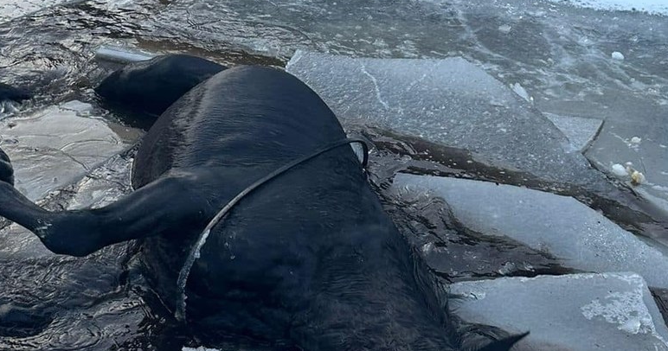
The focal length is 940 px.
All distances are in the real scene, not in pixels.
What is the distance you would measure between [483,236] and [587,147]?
996mm

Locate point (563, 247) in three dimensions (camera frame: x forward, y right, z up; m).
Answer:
(3.69, 0.91, -0.29)

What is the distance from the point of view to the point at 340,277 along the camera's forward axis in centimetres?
298

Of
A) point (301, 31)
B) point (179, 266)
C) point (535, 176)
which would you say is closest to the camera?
point (179, 266)

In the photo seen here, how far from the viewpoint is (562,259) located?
12.0ft

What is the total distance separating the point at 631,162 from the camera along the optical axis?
14.3 feet

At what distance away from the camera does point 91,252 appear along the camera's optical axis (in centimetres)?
304

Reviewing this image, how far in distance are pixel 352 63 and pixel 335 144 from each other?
1554mm

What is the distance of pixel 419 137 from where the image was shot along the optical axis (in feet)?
14.7

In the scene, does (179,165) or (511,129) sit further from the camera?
(511,129)

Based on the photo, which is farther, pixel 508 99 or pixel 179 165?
pixel 508 99

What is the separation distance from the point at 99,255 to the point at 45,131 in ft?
3.59

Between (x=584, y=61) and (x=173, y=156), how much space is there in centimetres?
278

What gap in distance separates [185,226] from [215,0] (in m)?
3.04

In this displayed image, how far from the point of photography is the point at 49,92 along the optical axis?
4.69 m

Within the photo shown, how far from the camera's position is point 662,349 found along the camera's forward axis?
3089 millimetres

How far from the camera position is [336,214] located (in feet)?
10.4

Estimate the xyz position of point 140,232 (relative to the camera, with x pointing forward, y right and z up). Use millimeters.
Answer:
(3065, -631, -188)

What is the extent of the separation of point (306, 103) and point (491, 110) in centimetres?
119

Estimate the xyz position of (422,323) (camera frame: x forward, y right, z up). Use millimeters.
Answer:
(2851, 272, -454)

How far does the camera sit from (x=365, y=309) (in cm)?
285

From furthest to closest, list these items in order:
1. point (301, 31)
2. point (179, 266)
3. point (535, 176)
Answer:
point (301, 31), point (535, 176), point (179, 266)
